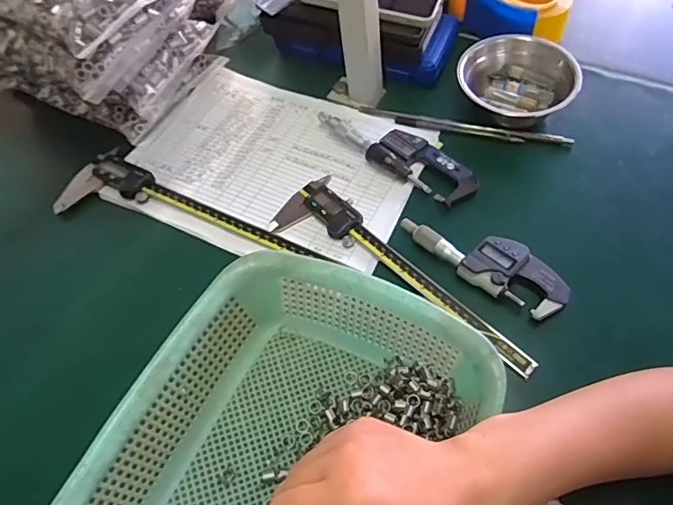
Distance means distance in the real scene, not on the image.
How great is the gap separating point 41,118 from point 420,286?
514 mm

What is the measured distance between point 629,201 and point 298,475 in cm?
40.7

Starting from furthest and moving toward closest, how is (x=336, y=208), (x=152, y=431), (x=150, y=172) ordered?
(x=150, y=172) → (x=336, y=208) → (x=152, y=431)

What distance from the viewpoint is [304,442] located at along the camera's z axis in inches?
15.01

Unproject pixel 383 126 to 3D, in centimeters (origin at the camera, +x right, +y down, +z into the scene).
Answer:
(5.3, -14.0, 54.8)

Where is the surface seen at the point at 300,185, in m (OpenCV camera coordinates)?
(-0.035, -0.069, 0.520)

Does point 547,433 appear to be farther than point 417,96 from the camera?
No

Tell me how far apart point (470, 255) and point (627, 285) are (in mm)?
148

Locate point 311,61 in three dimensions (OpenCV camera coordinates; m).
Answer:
(-0.028, -0.236, 0.626)

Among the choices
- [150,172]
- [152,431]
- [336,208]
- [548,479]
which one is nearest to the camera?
[548,479]

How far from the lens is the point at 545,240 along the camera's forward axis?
0.46 meters

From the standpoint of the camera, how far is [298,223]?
49.5 centimetres

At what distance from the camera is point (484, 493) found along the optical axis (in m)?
0.25

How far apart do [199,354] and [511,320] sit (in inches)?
10.03

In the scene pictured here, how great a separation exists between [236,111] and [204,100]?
0.04 meters

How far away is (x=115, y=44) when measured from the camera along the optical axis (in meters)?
0.52

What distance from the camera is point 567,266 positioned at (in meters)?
0.44

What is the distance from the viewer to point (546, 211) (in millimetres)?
472

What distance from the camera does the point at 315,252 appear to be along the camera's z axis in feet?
1.56

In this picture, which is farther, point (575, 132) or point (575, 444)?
point (575, 132)

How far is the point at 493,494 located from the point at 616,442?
8.7 centimetres

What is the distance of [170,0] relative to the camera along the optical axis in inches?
21.57

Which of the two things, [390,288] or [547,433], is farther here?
[390,288]
